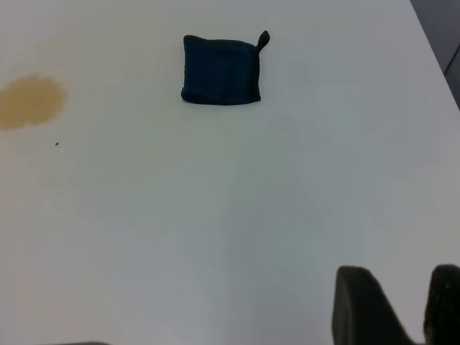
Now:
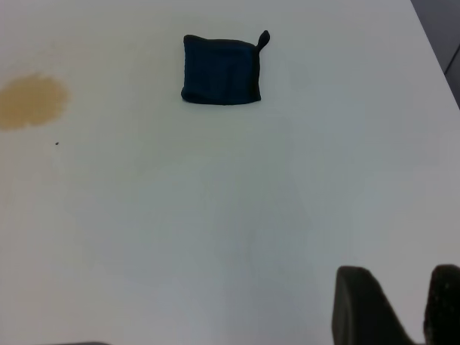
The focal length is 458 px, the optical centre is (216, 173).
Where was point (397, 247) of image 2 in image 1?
[397, 247]
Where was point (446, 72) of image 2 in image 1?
[445, 73]
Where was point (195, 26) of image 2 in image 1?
[194, 26]
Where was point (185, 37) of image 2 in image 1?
[185, 37]
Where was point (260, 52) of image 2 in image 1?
[260, 52]
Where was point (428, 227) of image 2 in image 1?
[428, 227]
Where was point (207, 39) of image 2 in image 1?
[207, 40]
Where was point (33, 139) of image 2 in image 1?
[32, 139]
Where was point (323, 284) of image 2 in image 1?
[323, 285]
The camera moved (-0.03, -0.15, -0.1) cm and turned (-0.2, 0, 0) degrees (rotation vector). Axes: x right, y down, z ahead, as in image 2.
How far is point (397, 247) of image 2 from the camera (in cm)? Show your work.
In image 1: (397, 247)
Lens distortion: small
Corrected for the turn = (397, 247) rotated by (0.2, 0, 0) degrees = (397, 245)
Disparity in y = 245 - 247 = -2 px, too small to triangulate
Estimated depth ~ 49.9 cm
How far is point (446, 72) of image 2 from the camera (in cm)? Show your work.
In image 1: (445, 73)
Lens distortion: small
Corrected for the turn = (445, 73) rotated by (0.2, 0, 0) degrees = (445, 71)
Disparity in x = 445 - 446 = -1 px, too small to triangulate
Estimated depth ~ 103.2 cm
